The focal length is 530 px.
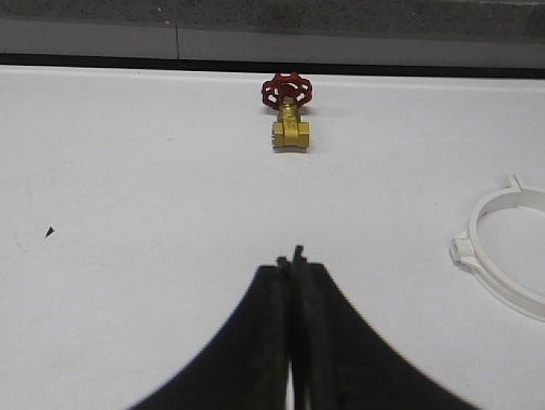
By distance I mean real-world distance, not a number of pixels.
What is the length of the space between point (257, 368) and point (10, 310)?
35.0 centimetres

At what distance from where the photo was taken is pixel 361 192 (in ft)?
1.551

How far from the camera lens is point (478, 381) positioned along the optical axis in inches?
14.08

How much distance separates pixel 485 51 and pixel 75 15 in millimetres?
444

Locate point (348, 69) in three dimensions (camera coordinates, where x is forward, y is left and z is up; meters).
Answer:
(0.601, -0.088, 0.156)

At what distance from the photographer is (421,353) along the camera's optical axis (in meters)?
0.370

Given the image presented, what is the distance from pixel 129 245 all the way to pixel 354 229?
0.598 ft

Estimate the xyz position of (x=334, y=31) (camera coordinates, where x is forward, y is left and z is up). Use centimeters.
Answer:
(56.0, -6.7, 18.6)

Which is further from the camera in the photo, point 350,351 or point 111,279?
point 111,279

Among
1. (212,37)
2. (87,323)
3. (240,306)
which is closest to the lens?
(240,306)

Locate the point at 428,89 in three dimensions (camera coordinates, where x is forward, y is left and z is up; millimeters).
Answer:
(589, -176, 131)

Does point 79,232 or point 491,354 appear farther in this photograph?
point 79,232

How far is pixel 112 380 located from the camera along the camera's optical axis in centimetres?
34.7

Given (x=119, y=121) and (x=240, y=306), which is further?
(x=119, y=121)

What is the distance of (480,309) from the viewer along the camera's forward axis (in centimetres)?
39.7

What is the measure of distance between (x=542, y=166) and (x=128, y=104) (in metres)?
0.416

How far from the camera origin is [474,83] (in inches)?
23.66

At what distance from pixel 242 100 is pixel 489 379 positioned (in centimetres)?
34.8

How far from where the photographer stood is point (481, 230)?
451mm

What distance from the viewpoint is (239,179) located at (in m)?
0.476

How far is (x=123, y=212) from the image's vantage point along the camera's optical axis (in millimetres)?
443

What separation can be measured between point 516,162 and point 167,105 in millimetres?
354

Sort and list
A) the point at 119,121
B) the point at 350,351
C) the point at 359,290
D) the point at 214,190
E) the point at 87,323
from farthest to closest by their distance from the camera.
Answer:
the point at 119,121 → the point at 214,190 → the point at 359,290 → the point at 87,323 → the point at 350,351
